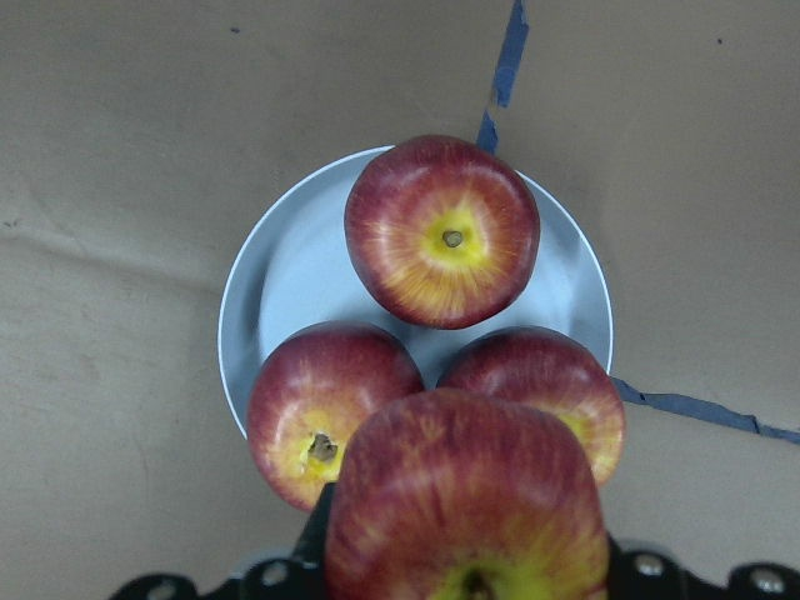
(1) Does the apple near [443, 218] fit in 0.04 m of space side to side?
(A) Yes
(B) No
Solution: (B)
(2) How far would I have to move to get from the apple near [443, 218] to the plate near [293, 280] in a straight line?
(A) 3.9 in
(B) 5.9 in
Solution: (A)
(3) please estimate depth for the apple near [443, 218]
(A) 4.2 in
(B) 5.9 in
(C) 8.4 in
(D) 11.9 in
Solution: (C)
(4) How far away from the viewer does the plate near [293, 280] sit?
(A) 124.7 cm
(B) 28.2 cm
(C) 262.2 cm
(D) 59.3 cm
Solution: (B)
